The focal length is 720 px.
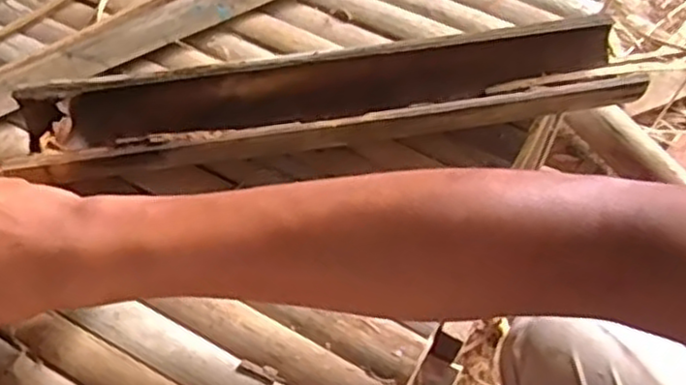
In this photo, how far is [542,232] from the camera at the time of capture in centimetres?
32.4

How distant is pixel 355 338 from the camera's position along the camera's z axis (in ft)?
1.386

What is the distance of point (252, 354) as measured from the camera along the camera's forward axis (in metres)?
0.418

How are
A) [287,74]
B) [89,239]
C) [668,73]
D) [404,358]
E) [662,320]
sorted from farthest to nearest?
[668,73]
[287,74]
[404,358]
[89,239]
[662,320]

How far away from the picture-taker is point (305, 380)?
0.411 meters

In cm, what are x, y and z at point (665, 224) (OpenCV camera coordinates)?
(13.7, 1.4, 30.5)

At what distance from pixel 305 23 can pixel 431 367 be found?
270 millimetres

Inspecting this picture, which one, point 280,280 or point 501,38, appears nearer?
point 280,280

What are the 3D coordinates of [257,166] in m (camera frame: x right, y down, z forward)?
(-0.057, -0.017, 0.482)

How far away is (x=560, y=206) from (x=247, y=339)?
0.198 metres

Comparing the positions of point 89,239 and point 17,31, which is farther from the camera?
point 17,31

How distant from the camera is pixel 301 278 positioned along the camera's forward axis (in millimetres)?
349

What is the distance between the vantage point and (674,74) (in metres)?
1.109

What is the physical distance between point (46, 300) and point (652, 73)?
1016 mm

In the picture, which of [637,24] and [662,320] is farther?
[637,24]

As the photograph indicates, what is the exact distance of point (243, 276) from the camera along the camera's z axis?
348mm

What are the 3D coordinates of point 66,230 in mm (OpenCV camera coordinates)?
(-134, 19, 352)

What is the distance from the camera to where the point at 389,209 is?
0.338m

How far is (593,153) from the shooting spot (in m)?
1.040

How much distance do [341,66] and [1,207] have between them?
0.745ft

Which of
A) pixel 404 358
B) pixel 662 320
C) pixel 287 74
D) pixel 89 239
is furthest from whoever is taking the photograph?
pixel 287 74

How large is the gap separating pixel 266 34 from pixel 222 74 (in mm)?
79

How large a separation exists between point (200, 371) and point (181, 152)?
0.440 ft
